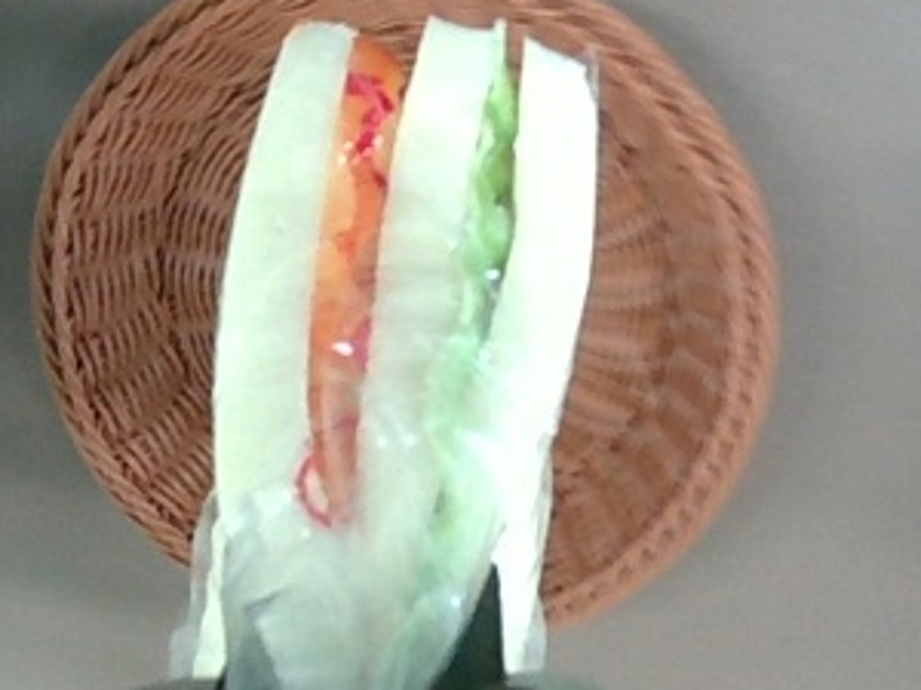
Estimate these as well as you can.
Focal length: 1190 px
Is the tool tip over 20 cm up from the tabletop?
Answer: Yes
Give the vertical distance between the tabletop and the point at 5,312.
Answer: It's 0.0 cm up.
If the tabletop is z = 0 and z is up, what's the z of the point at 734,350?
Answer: It's 5.3 cm up.
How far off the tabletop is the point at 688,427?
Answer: Its height is 4.0 cm.
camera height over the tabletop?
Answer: It's 48.2 cm up.
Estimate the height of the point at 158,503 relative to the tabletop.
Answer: It's 5.0 cm up.
